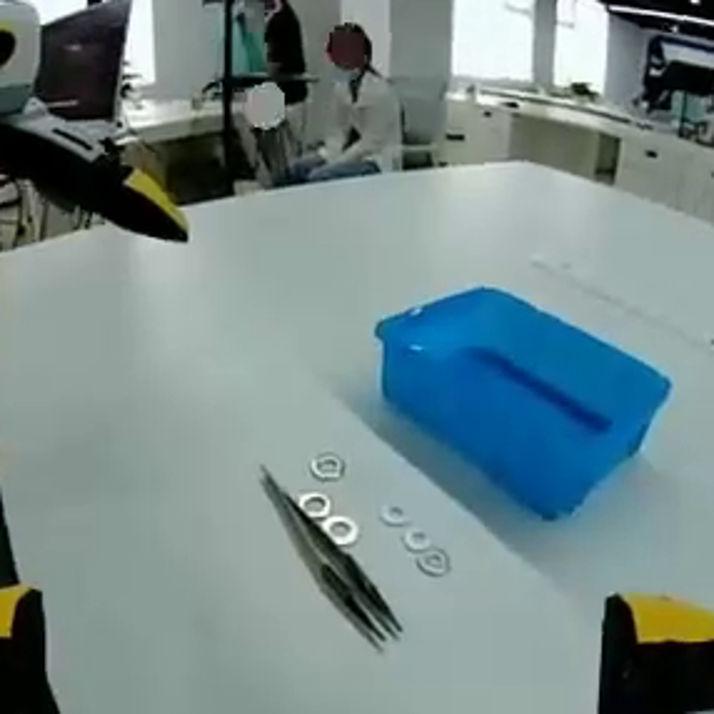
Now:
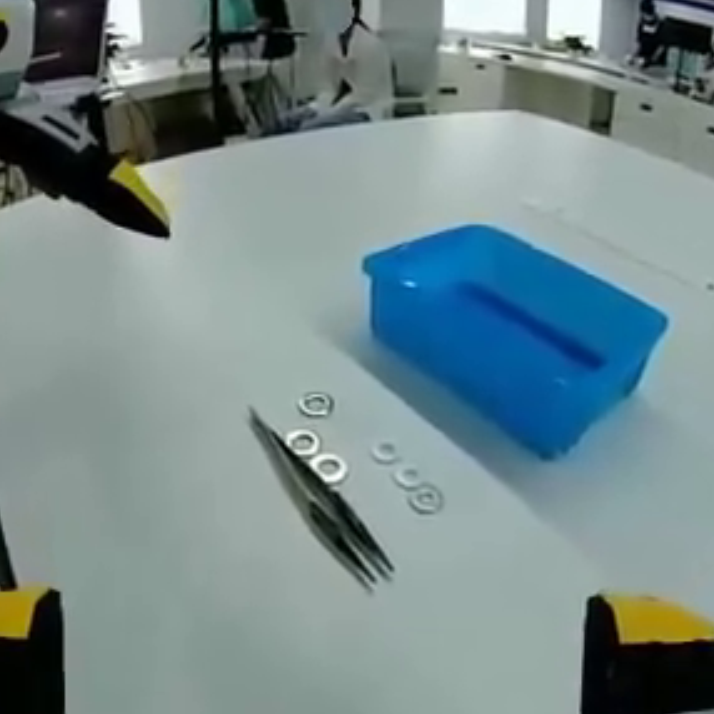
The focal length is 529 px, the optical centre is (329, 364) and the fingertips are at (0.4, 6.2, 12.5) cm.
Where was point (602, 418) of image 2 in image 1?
[606, 479]
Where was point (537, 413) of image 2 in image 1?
[543, 475]
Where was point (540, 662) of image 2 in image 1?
out of view
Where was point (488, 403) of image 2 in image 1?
[495, 466]
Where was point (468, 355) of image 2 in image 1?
[476, 421]
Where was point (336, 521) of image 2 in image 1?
[347, 582]
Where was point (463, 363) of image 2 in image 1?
[471, 428]
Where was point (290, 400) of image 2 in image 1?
[303, 462]
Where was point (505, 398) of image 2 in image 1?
[512, 461]
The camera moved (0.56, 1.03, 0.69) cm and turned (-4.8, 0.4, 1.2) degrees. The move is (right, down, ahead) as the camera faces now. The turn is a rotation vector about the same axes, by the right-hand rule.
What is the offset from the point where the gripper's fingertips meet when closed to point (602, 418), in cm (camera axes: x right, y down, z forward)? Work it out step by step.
Same point in image 1: (606, 479)
Lens distortion: too large to triangulate
Depth ≈ 28.6 cm
Right of the camera ≈ 16.4 cm
Down from the camera ≈ 3.2 cm
Offset = (right, down, depth) − fingertips = (16.4, 3.2, 28.6) − (0.4, 6.2, 12.5) = (16.0, -3.0, 16.1) cm
Between the fingers? no
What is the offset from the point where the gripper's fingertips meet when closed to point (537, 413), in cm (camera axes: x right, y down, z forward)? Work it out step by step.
Same point in image 1: (543, 475)
Lens distortion: too large to triangulate
Depth ≈ 25.5 cm
Right of the camera ≈ 10.7 cm
Down from the camera ≈ 2.5 cm
Offset = (right, down, depth) − fingertips = (10.7, 2.5, 25.5) − (0.4, 6.2, 12.5) = (10.3, -3.7, 13.0) cm
Between the fingers? no
